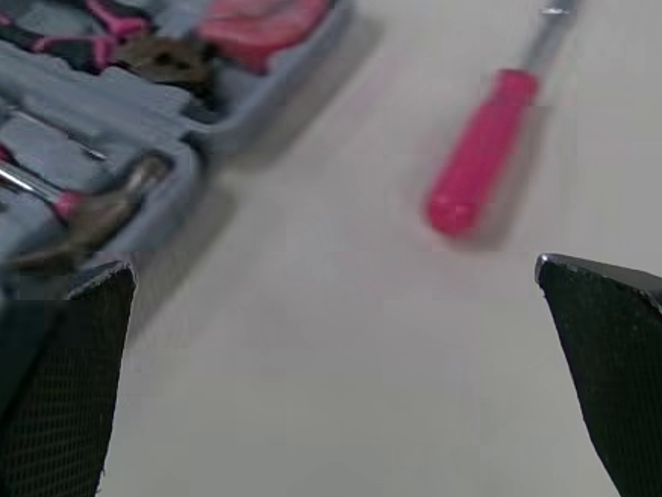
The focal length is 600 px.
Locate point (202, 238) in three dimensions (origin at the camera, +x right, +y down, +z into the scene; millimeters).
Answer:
(-53, -4, 239)

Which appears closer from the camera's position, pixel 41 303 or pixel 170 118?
pixel 41 303

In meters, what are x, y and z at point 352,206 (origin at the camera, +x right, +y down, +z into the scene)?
(0.008, -0.017, 0.242)

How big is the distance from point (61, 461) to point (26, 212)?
19.6cm

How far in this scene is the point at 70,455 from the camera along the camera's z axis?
0.07 meters

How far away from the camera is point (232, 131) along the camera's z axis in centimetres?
24.8

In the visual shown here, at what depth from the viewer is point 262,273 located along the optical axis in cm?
22.9

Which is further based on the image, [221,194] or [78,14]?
[78,14]

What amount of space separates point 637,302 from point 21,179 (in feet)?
0.81

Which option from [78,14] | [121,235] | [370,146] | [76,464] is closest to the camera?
[76,464]

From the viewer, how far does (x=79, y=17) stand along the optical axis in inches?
12.34

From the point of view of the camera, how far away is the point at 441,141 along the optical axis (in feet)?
0.84

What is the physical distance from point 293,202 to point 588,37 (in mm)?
166

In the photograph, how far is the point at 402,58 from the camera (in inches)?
11.31

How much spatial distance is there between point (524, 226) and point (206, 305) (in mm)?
125

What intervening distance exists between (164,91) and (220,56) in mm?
37

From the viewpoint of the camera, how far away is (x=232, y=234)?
240mm

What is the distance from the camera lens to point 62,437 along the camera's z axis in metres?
0.07

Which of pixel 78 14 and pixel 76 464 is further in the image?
pixel 78 14

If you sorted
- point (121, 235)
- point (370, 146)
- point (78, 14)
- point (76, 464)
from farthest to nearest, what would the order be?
point (78, 14), point (370, 146), point (121, 235), point (76, 464)

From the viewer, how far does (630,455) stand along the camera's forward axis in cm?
8.1

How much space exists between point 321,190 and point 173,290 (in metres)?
0.07

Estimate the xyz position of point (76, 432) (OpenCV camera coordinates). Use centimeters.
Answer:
(-3.2, 2.3, 7.2)
